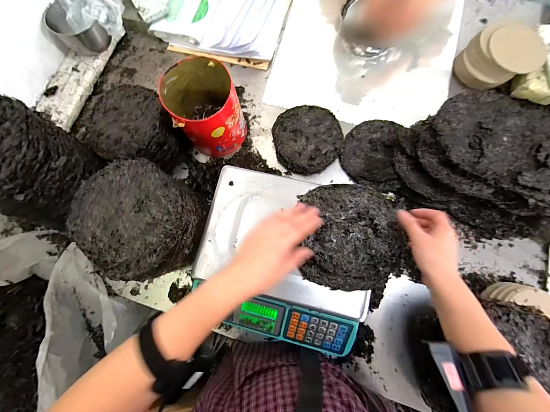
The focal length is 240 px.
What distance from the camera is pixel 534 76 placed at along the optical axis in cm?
63.0

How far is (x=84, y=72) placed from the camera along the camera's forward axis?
742 millimetres

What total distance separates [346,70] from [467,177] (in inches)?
19.15

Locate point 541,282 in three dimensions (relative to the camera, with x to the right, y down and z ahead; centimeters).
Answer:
(63.1, 18.1, 57.7)

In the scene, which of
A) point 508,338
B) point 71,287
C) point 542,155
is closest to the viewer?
point 508,338

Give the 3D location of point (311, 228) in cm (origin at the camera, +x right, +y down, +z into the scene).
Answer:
(5.3, 3.3, 35.3)

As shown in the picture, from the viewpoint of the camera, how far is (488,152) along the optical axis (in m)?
0.51

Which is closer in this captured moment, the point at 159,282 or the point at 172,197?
the point at 172,197

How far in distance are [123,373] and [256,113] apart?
652mm

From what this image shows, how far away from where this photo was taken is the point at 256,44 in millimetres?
726

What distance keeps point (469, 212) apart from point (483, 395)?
1.547ft

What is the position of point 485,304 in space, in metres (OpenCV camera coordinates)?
(0.372, 0.175, 0.430)

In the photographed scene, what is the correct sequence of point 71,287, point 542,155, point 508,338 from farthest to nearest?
point 71,287 → point 542,155 → point 508,338

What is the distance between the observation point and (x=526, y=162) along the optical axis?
511 mm

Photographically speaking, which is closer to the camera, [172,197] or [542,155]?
[172,197]

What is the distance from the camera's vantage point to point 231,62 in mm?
764

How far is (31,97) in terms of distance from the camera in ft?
2.30

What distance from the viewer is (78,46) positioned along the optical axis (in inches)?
28.95

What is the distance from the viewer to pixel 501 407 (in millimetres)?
252

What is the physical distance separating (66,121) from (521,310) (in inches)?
45.36

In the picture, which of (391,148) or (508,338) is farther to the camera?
(391,148)

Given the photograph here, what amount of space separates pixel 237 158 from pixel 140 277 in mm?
394

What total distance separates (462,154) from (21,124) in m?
0.85
